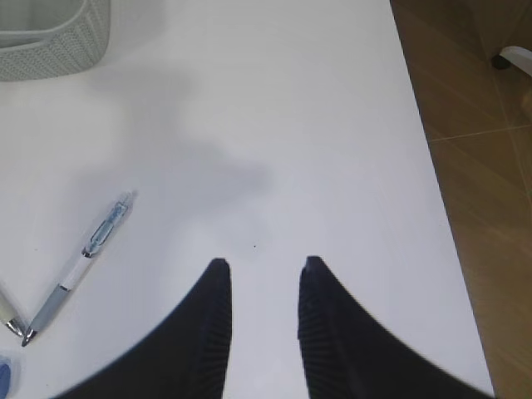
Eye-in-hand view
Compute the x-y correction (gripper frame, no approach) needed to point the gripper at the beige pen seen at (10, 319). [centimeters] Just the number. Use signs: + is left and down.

20.5, 16.8

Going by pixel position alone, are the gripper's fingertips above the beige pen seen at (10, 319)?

yes

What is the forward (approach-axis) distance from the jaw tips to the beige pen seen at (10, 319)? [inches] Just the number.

6.6

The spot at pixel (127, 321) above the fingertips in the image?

no

